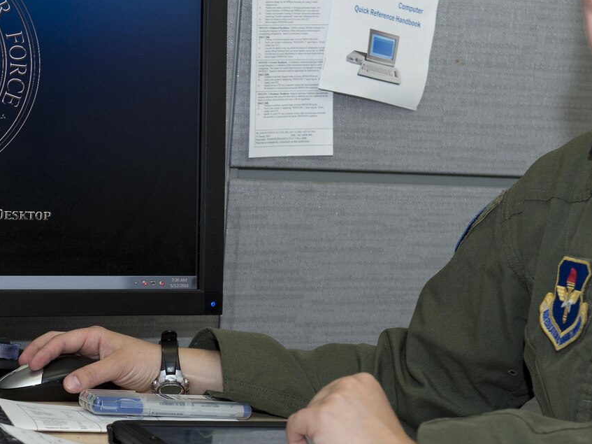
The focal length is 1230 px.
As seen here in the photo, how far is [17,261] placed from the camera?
133 cm

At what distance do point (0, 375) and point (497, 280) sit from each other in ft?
1.80

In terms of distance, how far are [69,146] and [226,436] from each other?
462 mm

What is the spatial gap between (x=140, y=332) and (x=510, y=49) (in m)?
0.61

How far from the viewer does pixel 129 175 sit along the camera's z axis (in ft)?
4.49

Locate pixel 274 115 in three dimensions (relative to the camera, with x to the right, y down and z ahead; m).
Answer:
(-0.03, -0.13, 1.55)

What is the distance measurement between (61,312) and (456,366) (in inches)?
17.2

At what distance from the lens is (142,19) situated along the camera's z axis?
139 centimetres

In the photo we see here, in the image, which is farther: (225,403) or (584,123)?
(584,123)

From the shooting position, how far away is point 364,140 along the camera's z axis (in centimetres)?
160

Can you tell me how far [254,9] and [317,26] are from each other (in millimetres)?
83

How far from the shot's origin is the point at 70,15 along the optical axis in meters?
1.36

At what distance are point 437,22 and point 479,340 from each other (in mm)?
464

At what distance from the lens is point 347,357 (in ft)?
4.51

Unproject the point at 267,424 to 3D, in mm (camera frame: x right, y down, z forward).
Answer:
(-25, 181, 1097)

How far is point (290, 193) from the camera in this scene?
1574 millimetres

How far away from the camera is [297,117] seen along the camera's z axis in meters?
1.56

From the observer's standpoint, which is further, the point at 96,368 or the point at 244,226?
the point at 244,226

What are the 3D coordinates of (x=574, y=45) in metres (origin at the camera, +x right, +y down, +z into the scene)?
(0.37, -0.23, 1.70)

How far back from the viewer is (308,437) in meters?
0.95

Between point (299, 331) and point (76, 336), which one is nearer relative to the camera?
point (76, 336)
